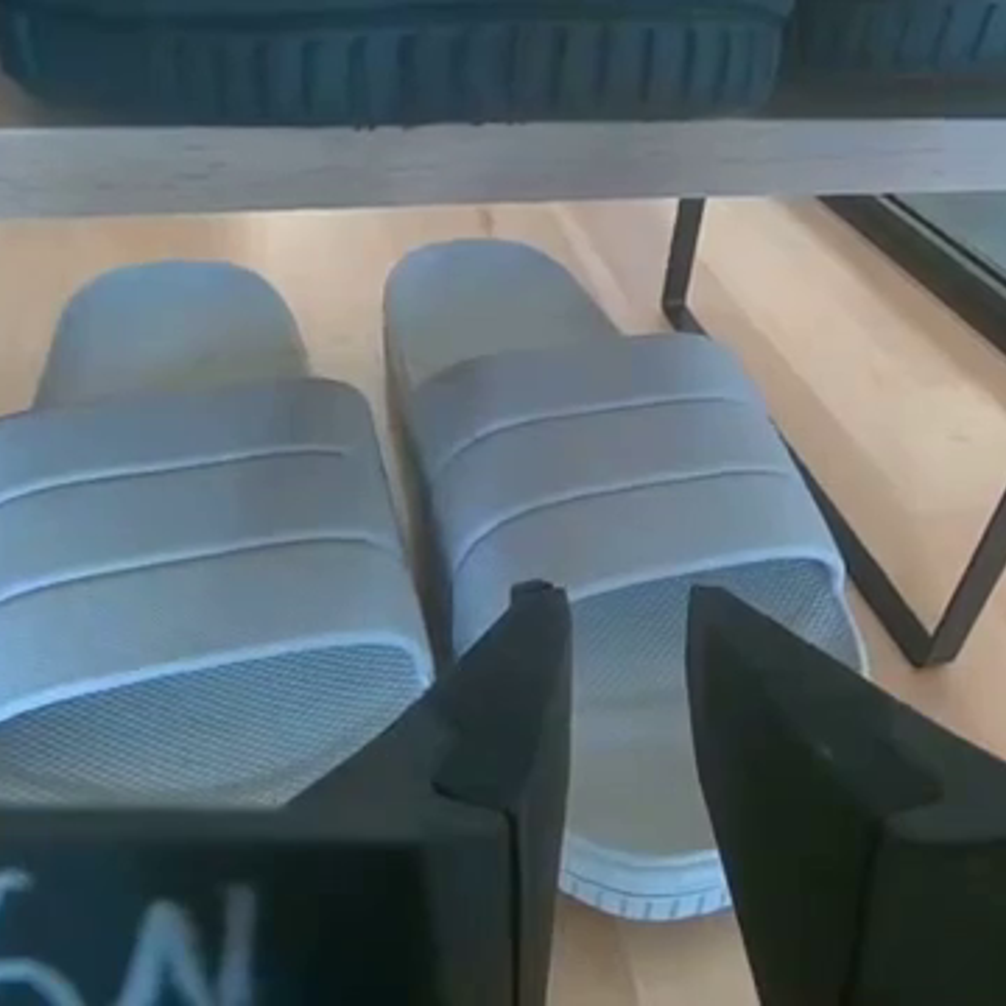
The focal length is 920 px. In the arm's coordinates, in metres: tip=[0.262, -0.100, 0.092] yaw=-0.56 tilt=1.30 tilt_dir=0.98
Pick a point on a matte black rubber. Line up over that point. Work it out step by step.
Matte black rubber: at (389, 65)
Spot straight below the gripper: below the image
Error right in the image ≈ -0.035 m
Error up in the image ≈ 0.054 m
Image right, in the arm's axes = (cos(yaw), sin(yaw)) = (cos(-0.56), sin(-0.56)) = (0.847, -0.531)
Image up, in the arm's axes = (-sin(yaw), cos(yaw)) = (0.531, 0.847)
Move = error right × image right + error up × image up = -0.035 × (0.847, -0.531) + 0.054 × (0.531, 0.847) = (-0.001, 0.064) m
Target = tip + move = (0.262, -0.100) + (-0.001, 0.064) = (0.261, -0.036) m
Distance to move = √((-0.001)² + 0.064²) = 0.064 m
Lined up to begin with (within 0.02 m)? 0.064 ≥ 0.02, so no
